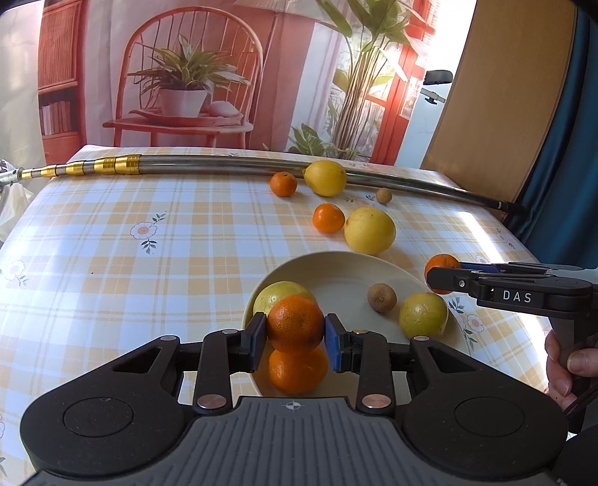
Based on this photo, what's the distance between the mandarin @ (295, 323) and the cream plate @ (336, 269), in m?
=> 0.145 m.
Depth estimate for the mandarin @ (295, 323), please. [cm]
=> 13.3 cm.
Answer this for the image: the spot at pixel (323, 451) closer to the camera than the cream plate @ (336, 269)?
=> Yes.
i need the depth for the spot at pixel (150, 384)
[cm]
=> 6.2 cm.
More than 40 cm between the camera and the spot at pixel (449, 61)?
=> Yes.
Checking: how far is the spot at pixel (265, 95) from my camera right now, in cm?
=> 70.9 cm.
